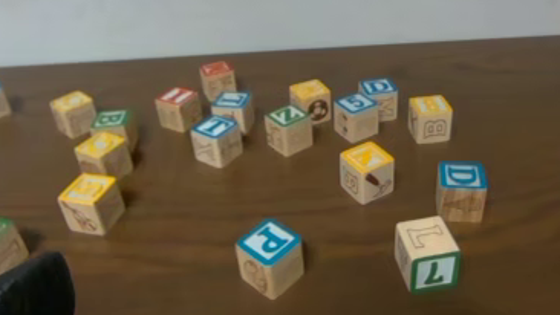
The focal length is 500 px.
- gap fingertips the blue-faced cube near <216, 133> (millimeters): 321
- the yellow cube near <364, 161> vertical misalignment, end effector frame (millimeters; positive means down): 111
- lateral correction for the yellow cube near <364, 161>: right
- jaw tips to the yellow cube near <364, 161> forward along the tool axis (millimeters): 246
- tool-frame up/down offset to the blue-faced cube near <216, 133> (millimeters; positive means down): 110
